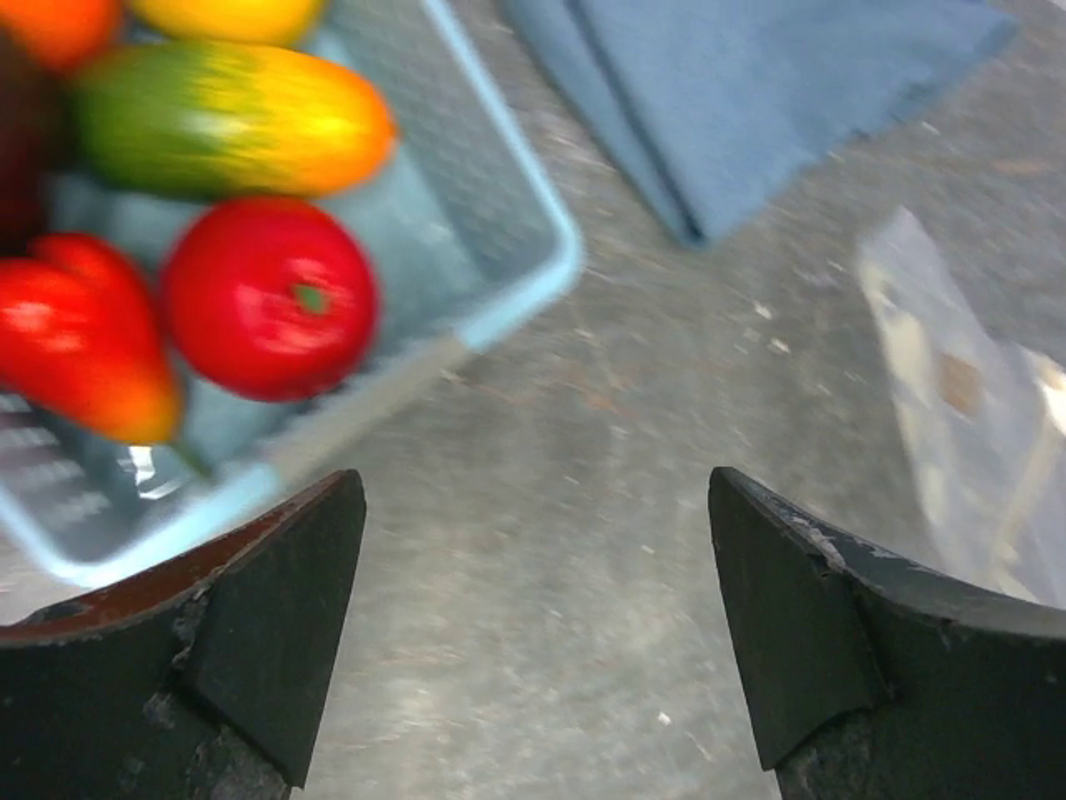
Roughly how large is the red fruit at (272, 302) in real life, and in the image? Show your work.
Physical size ≈ 7.2 cm
Edge pixels: (196, 226), (345, 375)
Apparent size = √((345 - 196)² + (375 - 226)²) = 211 px
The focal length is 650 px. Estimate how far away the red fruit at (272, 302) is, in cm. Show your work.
Distance from the camera = focal length · physical size / apparent size = 650 · 7.2 / 211 = 22.2 cm
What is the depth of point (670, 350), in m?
0.374
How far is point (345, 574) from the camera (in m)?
0.133
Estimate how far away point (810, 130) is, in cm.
40.8
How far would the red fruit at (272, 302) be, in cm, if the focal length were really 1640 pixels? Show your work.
Distance from the camera = focal length · physical size / apparent size = 1640 · 7.2 / 211 = 56.0 cm
